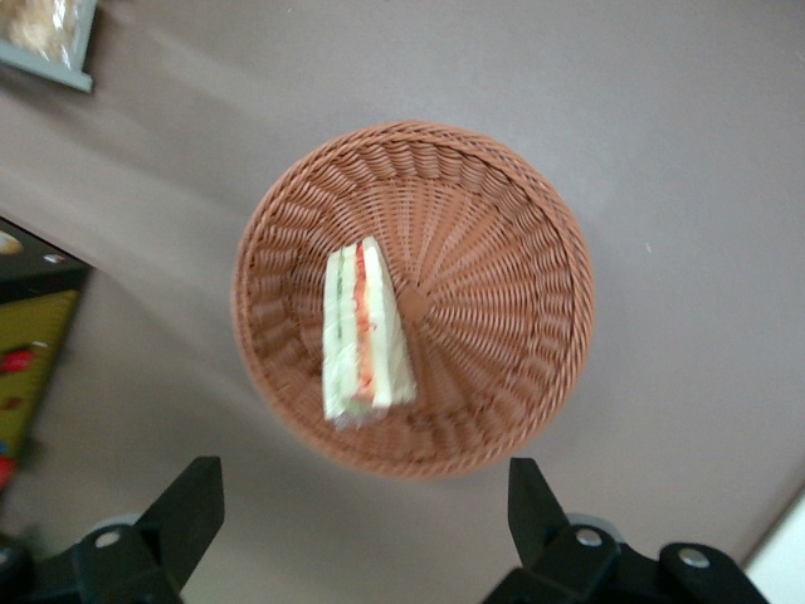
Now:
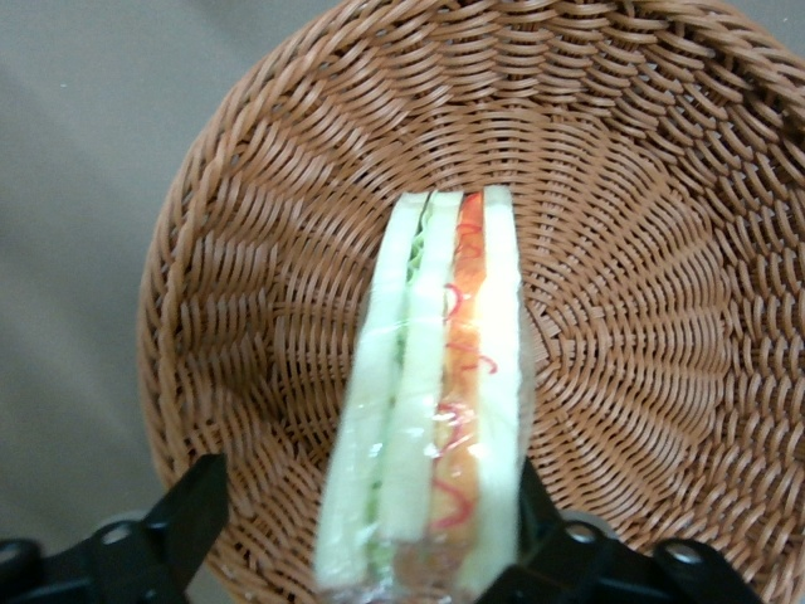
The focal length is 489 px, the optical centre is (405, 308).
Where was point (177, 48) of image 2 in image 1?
[209, 222]
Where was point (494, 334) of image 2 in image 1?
[373, 312]
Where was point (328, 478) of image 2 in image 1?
[323, 383]
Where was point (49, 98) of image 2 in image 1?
[167, 266]
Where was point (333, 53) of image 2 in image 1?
[272, 213]
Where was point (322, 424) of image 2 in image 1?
hidden
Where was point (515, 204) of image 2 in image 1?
[387, 235]
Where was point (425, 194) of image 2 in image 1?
[339, 251]
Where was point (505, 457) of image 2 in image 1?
[379, 360]
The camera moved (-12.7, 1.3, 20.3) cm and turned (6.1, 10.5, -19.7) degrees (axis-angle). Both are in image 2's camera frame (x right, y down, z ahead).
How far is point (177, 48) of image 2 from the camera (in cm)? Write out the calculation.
Match in image 1: (209, 222)
Lens distortion: small
Without the rotation = (209, 222) rotated by (-6.1, -10.5, 19.7) degrees = (139, 188)
Parallax in y = 188 - 48 = 140 px
Pixels from centre = 188 - 308 = -120 px
Depth = (focal length * move down - pixels from centre * move ahead) / parallax = (489 * 1.3 - (-120) * 20.3) / 140 = (635.7 - (-2436)) / 140 = 3071.7 / 140 = 21.9 cm
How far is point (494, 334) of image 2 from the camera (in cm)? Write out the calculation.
Match in image 1: (373, 312)
Lens distortion: small
Without the rotation = (373, 312) rotated by (-6.1, -10.5, 19.7) degrees = (274, 337)
Parallax in x = 274 - 494 = -220 px
Pixels from centre = 274 - 405 = -131 px
Depth = (focal length * move right - pixels from centre * move ahead) / parallax = (489 * (-12.7) - (-131) * 20.3) / (-220) = (-6210.3 - (-2659.3)) / (-220) = -3551 / (-220) = 16.1 cm
